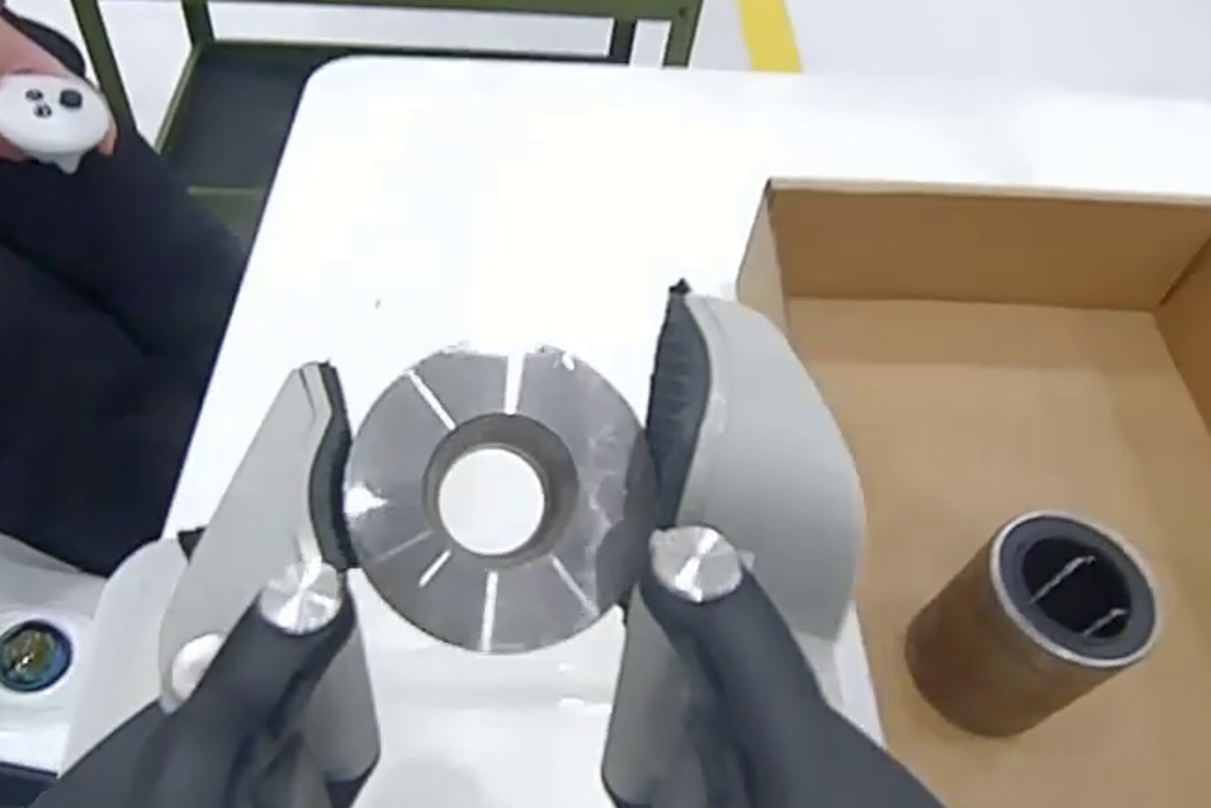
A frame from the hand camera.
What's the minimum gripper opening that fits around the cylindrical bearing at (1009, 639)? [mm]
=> 51 mm
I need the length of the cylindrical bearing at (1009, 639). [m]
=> 0.082 m
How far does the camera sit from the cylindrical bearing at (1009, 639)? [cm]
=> 26.1 cm
